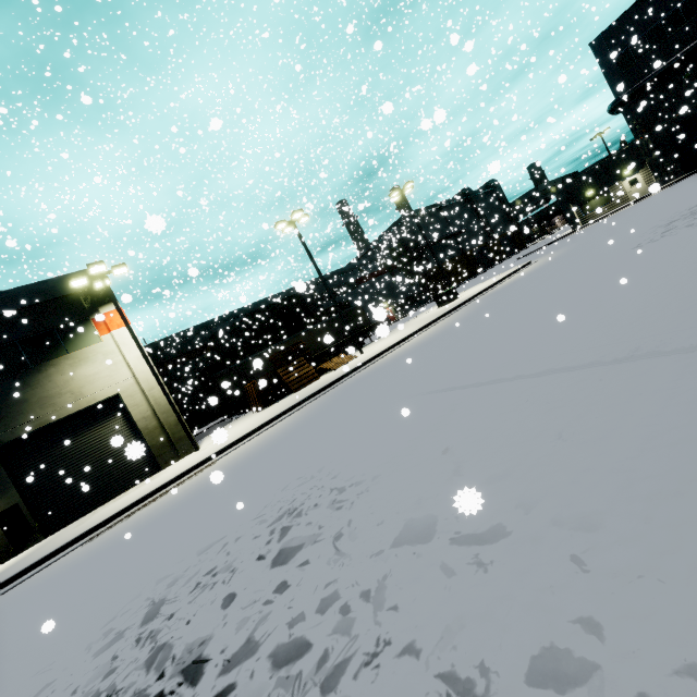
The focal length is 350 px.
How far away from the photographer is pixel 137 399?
59.1 feet

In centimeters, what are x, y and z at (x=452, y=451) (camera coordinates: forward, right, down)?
(425, 127, 126)

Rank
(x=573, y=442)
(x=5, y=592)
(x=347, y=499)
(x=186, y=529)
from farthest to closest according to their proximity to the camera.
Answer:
(x=5, y=592) → (x=186, y=529) → (x=347, y=499) → (x=573, y=442)

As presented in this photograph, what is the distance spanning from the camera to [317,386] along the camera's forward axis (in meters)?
17.8

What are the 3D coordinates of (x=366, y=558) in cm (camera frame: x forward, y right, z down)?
(316, 16, 190)

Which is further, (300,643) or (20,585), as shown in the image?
(20,585)

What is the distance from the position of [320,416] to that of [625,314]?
26.2 feet

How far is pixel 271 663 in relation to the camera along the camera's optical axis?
2549 mm

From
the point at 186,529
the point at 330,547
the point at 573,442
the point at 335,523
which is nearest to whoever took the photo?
the point at 573,442

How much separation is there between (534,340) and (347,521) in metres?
5.30

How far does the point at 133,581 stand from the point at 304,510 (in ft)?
10.7

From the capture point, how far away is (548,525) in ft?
8.08

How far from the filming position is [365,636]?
7.75ft

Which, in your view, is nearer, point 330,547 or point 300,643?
point 300,643

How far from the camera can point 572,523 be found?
7.85 ft

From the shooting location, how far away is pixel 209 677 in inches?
107

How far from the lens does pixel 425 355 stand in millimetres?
11852

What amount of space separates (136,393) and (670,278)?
820 inches

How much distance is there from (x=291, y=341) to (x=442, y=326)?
1575 centimetres

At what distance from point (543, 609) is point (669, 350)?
3562 mm

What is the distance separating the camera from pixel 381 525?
3516 millimetres

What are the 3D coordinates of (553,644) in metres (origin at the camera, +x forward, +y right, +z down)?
(1.76, 1.04, 1.50)

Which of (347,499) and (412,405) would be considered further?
(412,405)
